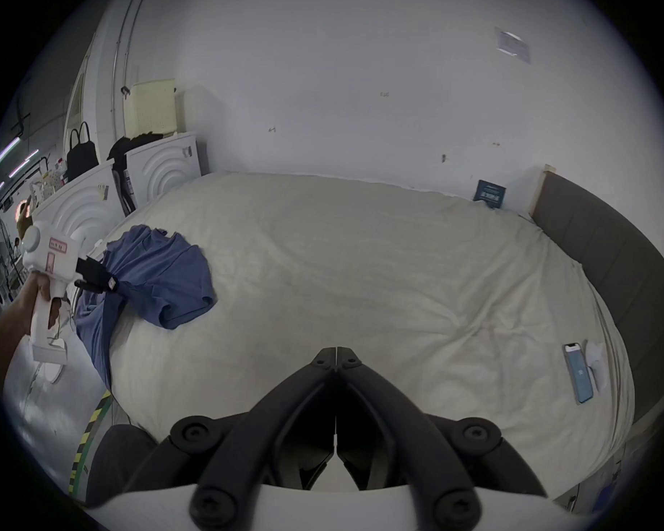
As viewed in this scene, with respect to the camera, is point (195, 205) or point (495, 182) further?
point (495, 182)

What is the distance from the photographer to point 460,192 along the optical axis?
36.90 inches

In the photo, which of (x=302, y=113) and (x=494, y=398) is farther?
(x=302, y=113)

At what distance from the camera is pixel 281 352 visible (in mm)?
278

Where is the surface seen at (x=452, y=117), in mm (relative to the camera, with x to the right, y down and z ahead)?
(597, -737, 727)

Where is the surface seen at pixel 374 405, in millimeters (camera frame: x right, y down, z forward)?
(15, 50, 61)

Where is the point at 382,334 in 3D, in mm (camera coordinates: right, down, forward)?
(79, 108, 302)

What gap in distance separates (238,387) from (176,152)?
146.6cm

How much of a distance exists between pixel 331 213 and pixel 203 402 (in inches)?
22.34

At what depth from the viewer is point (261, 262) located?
43.2cm

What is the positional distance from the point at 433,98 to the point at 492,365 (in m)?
1.114

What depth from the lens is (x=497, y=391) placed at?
20.7 centimetres

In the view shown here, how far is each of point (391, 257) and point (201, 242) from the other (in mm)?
497

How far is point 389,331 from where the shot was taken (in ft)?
1.005

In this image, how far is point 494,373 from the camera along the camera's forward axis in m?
0.230

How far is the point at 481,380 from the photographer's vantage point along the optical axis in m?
0.227

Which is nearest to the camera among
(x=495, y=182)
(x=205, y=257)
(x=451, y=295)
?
(x=451, y=295)

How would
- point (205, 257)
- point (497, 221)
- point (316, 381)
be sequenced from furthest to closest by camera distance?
point (497, 221)
point (205, 257)
point (316, 381)

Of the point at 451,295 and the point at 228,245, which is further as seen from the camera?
the point at 228,245

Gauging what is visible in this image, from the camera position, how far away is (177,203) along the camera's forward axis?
0.757 m

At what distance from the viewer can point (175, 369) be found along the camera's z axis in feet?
0.769

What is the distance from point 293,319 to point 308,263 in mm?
140

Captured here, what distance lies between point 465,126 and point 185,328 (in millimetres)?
1306
